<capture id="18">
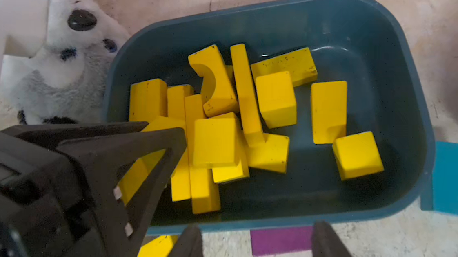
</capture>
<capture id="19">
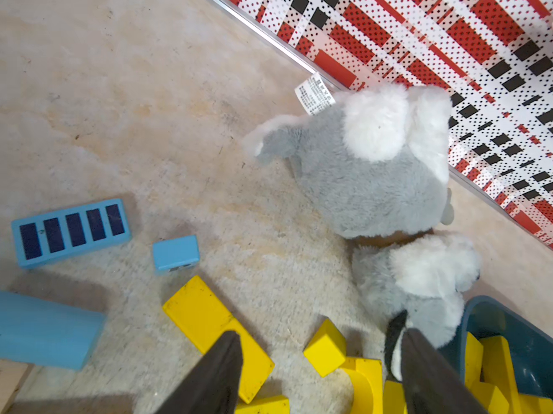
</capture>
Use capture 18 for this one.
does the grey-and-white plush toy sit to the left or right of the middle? Left
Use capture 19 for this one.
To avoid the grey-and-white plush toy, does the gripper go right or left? Left
